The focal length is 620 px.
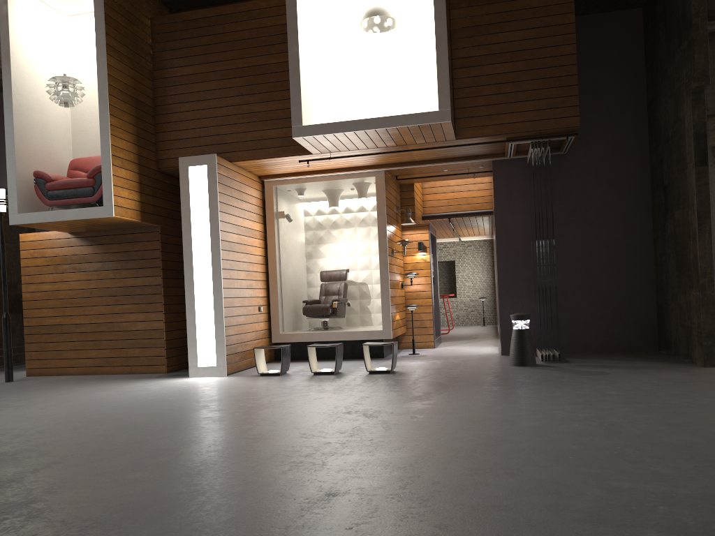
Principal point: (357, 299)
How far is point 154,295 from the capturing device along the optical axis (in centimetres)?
931

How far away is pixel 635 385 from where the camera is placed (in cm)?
611

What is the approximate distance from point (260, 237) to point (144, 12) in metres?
3.71

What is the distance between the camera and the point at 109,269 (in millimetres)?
9463

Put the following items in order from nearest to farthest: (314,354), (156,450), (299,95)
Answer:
1. (156,450)
2. (299,95)
3. (314,354)

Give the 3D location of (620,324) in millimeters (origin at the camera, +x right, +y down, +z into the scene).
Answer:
(3921, 377, 9225)

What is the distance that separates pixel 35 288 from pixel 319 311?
4.53 m

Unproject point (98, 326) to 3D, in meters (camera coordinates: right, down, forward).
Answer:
(-3.99, 0.43, 9.52)

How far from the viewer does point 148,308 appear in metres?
9.33

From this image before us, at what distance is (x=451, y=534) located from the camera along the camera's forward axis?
255 cm

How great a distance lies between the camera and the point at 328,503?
3012 millimetres

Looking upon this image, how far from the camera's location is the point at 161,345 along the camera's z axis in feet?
30.5

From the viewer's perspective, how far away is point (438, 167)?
10.1 metres

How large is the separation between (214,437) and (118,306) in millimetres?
5521

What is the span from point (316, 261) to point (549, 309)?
4.81 m

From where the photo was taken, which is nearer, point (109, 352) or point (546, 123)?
point (546, 123)

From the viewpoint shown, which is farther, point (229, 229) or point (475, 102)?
point (229, 229)

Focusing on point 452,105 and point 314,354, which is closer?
point 452,105

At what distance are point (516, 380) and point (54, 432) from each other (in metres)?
4.60

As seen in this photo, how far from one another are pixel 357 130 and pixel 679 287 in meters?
4.58

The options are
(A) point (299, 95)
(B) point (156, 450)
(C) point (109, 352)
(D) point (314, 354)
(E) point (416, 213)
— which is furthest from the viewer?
(E) point (416, 213)

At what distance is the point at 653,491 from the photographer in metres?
2.96

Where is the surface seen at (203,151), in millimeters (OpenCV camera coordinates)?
(-2269, -2169, 9116)
